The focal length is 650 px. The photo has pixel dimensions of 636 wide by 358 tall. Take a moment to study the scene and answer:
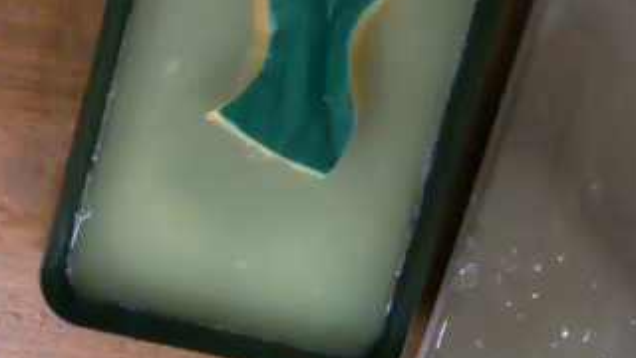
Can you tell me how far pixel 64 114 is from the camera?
1.139 ft

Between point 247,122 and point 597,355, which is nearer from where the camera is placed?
point 247,122

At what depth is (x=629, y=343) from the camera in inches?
15.36

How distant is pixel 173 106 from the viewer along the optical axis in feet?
1.142

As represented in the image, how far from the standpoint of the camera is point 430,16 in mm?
355

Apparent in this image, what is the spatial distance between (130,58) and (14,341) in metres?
0.168

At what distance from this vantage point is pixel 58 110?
1.137ft

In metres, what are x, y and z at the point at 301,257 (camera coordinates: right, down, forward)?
(-0.009, 0.044, 0.364)

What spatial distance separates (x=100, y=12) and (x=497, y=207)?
0.807 feet

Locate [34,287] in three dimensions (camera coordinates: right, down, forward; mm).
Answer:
(-155, 59, 356)

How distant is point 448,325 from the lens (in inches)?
14.93

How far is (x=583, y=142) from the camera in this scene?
37.4cm

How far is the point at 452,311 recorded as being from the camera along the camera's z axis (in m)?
0.378

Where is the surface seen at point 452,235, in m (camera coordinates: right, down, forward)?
(0.077, 0.033, 0.372)

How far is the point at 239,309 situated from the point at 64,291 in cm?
9.5

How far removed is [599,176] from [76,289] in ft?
0.999

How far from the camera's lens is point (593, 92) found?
371 mm

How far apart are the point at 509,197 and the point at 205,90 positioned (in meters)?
0.183

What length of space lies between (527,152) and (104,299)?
25.2cm
